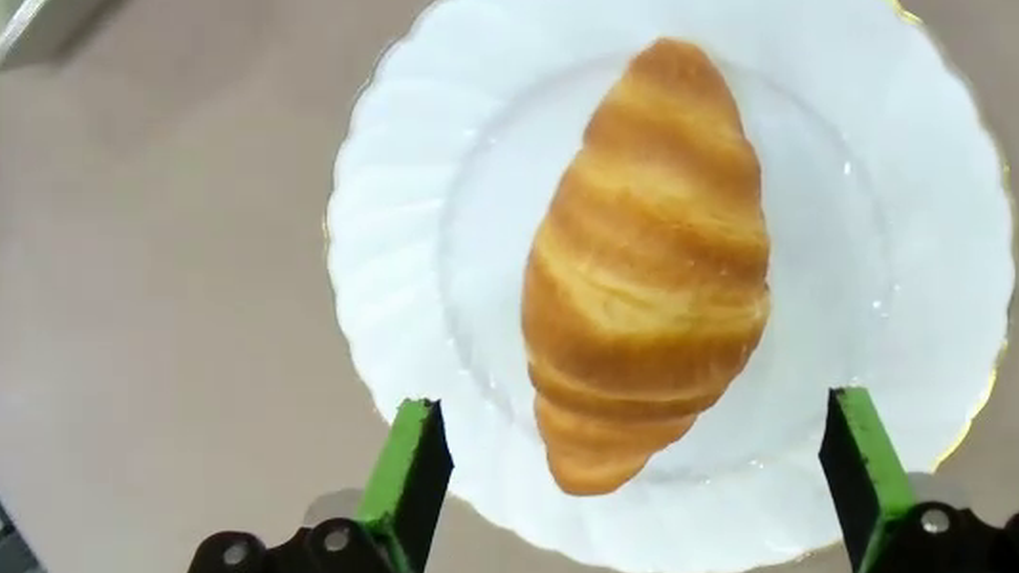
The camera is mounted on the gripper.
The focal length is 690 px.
The estimated width of the bread at (647, 270) is 2.6 inches.
The bread at (647, 270) lies at roughly 6.7 inches from the camera.
The z-distance from the camera to the round white plate at (884, 188) is 7.4 inches.
